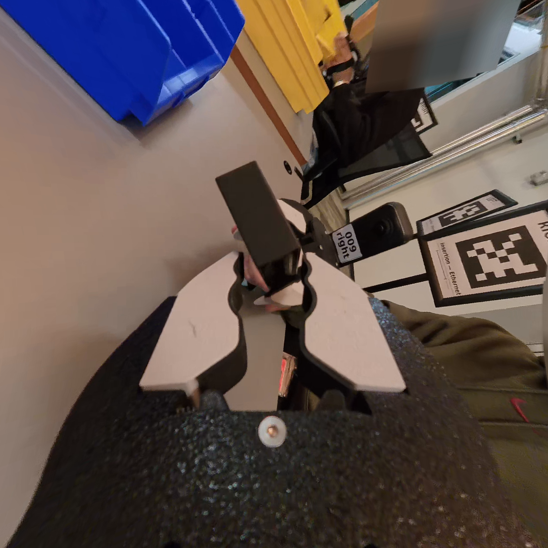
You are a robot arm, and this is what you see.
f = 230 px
(1) Point (538, 100) and the switch at (258, 216): which is further from the camera?
a. the switch at (258, 216) b. point (538, 100)
Solution: b. point (538, 100)
(2) camera-to-point (73, 72) minus camera-to-point (352, 343)?
a. 0.190 m b. 0.083 m c. 0.055 m d. 0.126 m
Solution: d. 0.126 m
(3) Pick the farther one: point (22, 483) or point (489, 102).
a. point (22, 483) b. point (489, 102)
Solution: b. point (489, 102)
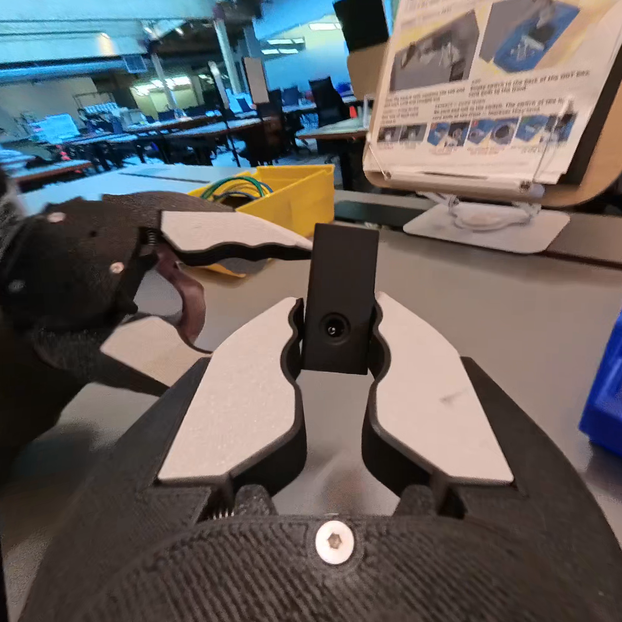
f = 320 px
(4) The stand at (488, 228) and point (457, 389): which is further from the camera?
a. the stand at (488, 228) b. point (457, 389)
Solution: a. the stand at (488, 228)
(5) camera-to-yellow plastic bin at (296, 201) minus camera-to-pale grey table at (491, 329)?
a. 0.774 m b. 0.245 m c. 0.435 m d. 0.138 m
Solution: b. 0.245 m
(6) Pick the farther one: point (207, 355) or point (447, 295).
a. point (447, 295) b. point (207, 355)
Solution: a. point (447, 295)
